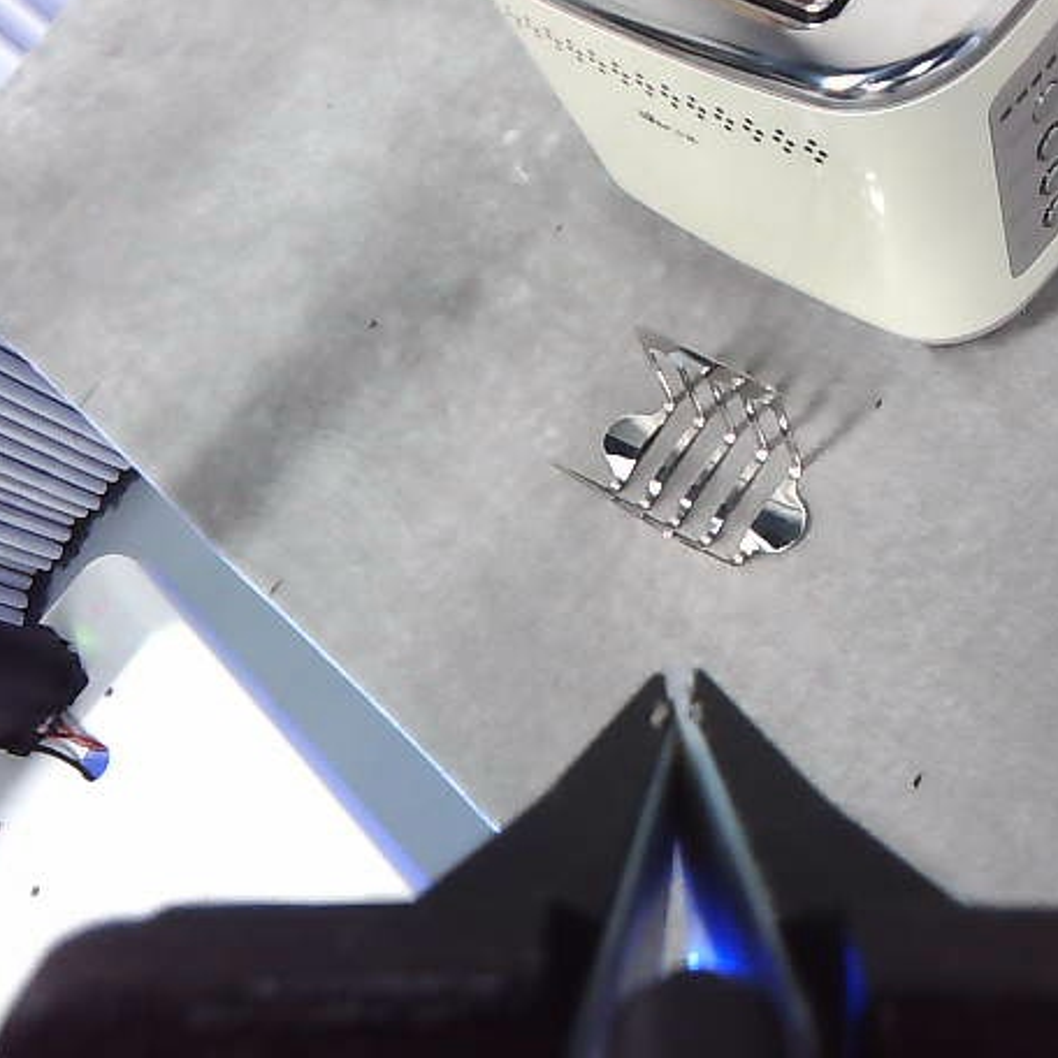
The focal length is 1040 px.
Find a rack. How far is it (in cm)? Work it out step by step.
Location: (708, 455)
Endpoints: (665, 535), (757, 379)
Size in pixels = √((757 - 665)² + (535 - 379)²) = 181 px
Physical size ≈ 8.6 cm
Depth = focal length × physical size / size in pixels = 1040 × 8.6 / 181 = 49.4 cm
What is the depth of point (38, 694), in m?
0.569
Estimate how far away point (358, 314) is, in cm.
60.6
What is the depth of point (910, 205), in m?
0.361
